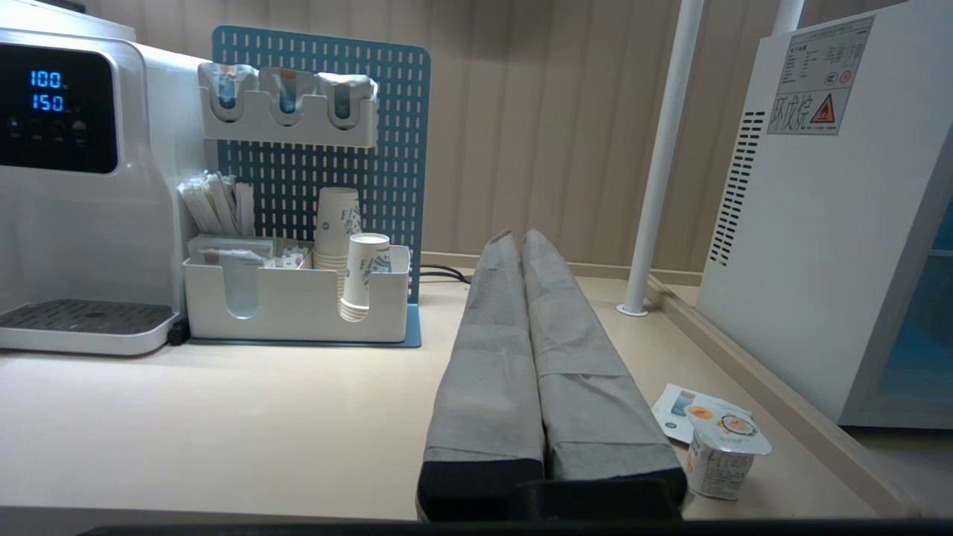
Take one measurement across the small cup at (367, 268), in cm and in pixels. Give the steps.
Physical size: about 9.8 cm
Endpoints: (362, 307), (373, 234)
Size in the image = sqrt((373 - 362)^2 + (307 - 234)^2) = 74 px
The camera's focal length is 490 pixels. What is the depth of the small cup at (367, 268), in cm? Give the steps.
Depth = focal length * physical size / size in the image = 490 * 9.8 / 74 = 64.9 cm
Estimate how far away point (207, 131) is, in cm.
59.2
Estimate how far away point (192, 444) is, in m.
0.442
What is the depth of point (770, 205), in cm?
67.4
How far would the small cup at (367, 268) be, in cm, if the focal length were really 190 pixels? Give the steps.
Depth = focal length * physical size / size in the image = 190 * 9.8 / 74 = 25.2 cm
